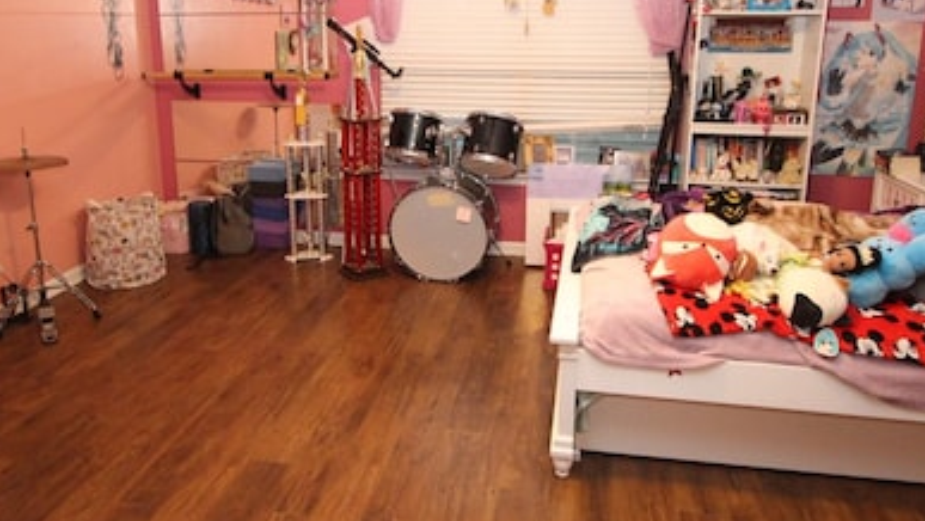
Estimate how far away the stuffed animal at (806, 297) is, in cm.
226.8
